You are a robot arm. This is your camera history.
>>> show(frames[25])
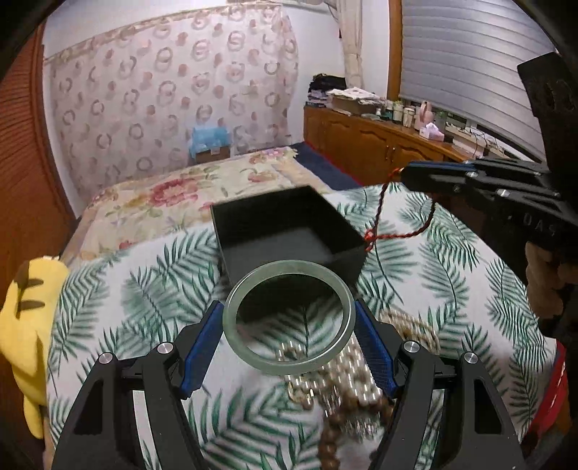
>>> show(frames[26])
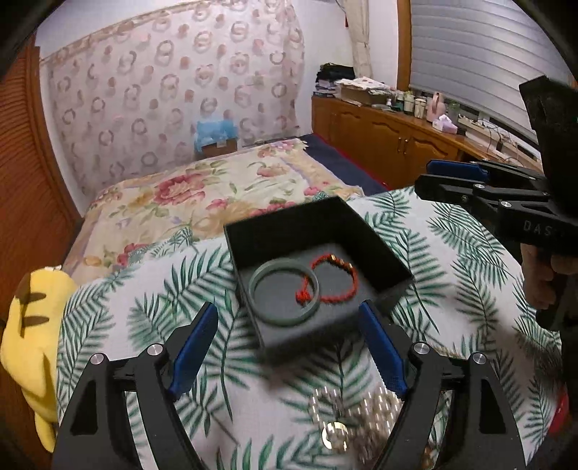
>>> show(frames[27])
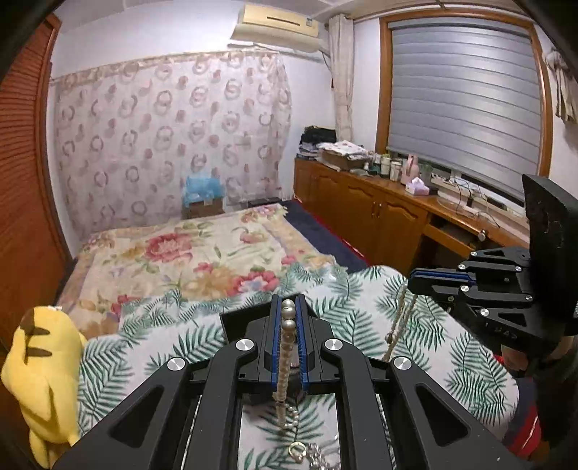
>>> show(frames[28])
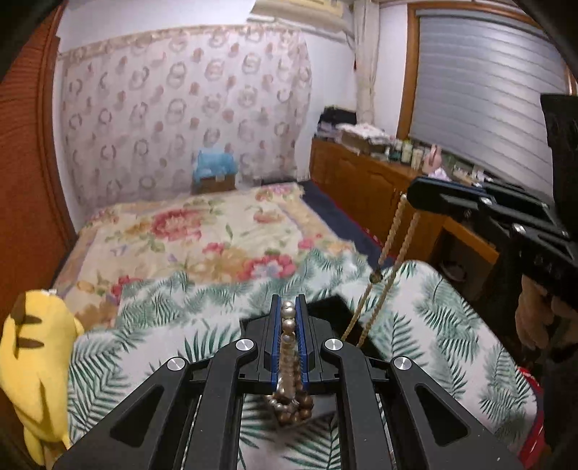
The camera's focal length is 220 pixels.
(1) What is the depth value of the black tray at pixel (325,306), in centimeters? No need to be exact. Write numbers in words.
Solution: Twenty-seven centimetres
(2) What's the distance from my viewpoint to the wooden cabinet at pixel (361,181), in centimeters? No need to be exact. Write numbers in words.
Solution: One hundred sixty-three centimetres
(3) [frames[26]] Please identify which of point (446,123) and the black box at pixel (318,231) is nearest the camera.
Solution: The black box at pixel (318,231)
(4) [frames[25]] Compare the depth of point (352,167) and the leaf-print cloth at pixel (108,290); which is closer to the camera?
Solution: The leaf-print cloth at pixel (108,290)
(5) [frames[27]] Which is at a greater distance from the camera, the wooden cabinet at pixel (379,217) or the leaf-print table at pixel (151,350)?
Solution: The wooden cabinet
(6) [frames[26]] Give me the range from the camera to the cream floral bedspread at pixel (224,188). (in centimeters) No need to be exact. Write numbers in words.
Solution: Ninety-five centimetres
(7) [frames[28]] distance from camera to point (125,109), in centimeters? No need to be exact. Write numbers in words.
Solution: One hundred sixteen centimetres
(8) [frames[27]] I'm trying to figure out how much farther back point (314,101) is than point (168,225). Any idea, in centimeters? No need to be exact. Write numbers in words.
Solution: Seventy-seven centimetres
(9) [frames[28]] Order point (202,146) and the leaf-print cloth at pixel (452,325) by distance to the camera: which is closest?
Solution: The leaf-print cloth at pixel (452,325)
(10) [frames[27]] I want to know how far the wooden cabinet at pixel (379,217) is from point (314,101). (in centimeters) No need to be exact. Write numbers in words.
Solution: One hundred forty-eight centimetres
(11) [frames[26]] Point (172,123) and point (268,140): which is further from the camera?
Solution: Point (268,140)
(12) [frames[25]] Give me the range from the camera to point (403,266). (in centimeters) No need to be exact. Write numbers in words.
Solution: Twenty-five centimetres
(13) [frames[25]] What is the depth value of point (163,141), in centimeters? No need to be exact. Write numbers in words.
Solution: One hundred fifty-seven centimetres
